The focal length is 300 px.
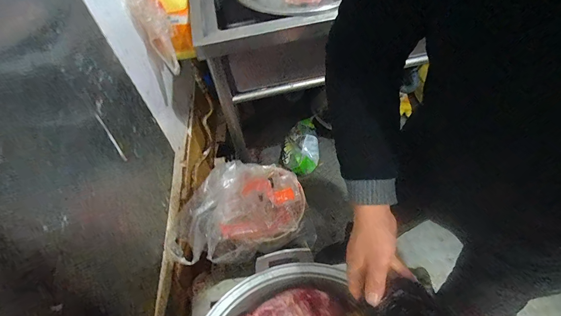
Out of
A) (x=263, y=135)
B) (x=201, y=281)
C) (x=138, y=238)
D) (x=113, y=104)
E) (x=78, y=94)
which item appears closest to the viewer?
(x=78, y=94)

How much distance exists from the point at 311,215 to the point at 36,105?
1082 mm

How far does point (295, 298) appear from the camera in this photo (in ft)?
2.062

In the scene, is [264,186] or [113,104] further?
[264,186]

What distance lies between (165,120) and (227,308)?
2.344 feet

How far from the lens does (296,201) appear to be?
1005mm

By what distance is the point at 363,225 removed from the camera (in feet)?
1.336

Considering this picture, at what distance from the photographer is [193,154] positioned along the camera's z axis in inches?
48.01

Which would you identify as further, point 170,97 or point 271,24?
point 170,97

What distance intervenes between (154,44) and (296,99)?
2.693 feet

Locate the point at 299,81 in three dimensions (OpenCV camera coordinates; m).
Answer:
(0.066, -0.261, 1.006)

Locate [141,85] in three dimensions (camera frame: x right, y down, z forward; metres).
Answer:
(-0.444, -0.231, 0.941)

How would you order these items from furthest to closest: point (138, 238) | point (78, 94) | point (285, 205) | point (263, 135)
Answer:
1. point (263, 135)
2. point (285, 205)
3. point (138, 238)
4. point (78, 94)

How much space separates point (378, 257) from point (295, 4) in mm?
906

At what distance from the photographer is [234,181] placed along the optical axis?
1009 mm

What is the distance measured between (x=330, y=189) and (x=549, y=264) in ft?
3.078

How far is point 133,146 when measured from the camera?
29.39 inches

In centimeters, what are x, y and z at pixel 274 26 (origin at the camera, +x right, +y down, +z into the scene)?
(-1.7, -35.3, 79.5)

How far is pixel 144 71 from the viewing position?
931 mm

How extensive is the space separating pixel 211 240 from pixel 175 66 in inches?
20.51

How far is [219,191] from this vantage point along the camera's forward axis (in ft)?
3.272

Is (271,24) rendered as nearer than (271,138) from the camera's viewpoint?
Yes

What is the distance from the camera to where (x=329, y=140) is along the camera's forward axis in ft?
5.169
